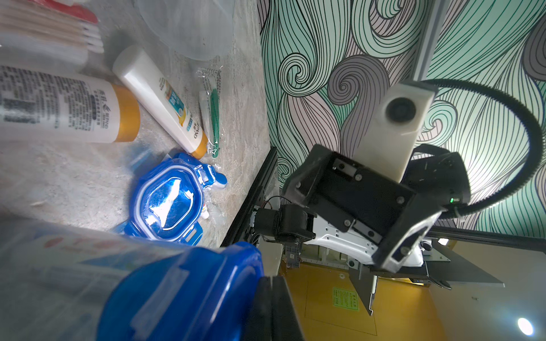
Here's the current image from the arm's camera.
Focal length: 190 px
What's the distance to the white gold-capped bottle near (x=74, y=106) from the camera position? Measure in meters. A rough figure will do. 0.11 m
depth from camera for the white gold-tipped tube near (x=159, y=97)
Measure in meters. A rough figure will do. 0.17 m
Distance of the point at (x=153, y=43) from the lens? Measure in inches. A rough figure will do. 7 in
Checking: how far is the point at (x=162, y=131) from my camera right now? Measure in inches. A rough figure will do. 8 in
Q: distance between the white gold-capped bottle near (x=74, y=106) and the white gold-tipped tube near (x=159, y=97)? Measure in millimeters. 67 mm
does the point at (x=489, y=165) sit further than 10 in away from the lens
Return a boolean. true
